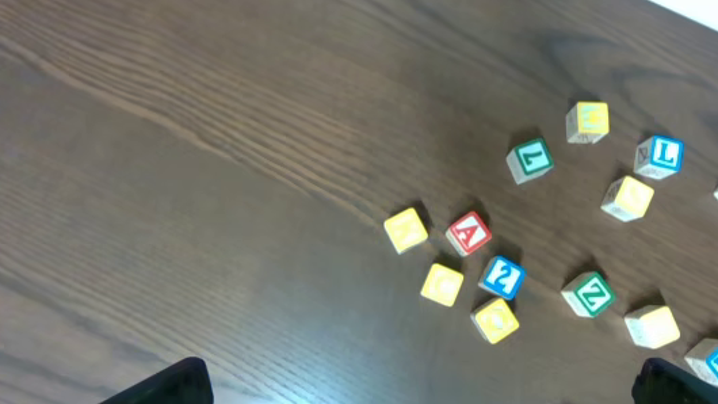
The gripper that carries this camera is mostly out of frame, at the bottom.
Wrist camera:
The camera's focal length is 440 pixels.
**Question:** Based on this wrist cam shot, is the yellow-faced cube @ <495, 320> left of where the TCP is now?
**Answer:** no

**Question:** Do you know how far the fingertips are from the green-edged cube @ <529, 160>?
**Answer:** about 0.343 m

**Question:** Moving forward 0.4 m along where it's aimed, does the hand stay short of the yellow-faced cube @ <495, 320>?
**Answer:** no

